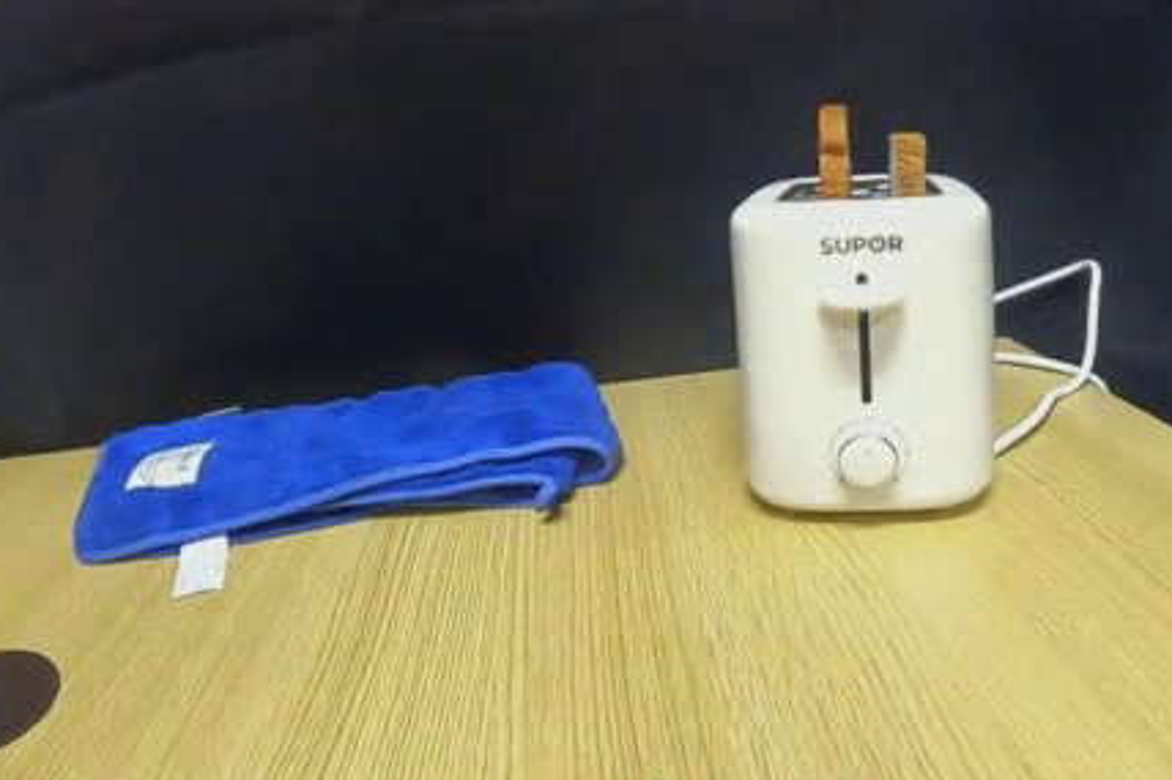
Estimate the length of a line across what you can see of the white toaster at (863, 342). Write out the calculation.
Real size ≈ 12.2 cm
Edge pixels: (737, 346), (991, 339)
Size in the image = √((991 − 737)² + (346 − 339)²) = 254 px
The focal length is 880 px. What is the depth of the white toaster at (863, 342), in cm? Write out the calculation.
Depth = focal length × real size ÷ size in the image = 880 × 12.2 ÷ 254 = 42.3 cm
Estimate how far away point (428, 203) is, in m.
0.58
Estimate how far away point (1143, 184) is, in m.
0.63
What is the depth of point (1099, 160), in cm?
61.7
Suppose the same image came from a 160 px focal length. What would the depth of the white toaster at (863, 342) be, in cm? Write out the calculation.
Depth = focal length × real size ÷ size in the image = 160 × 12.2 ÷ 254 = 7.7 cm
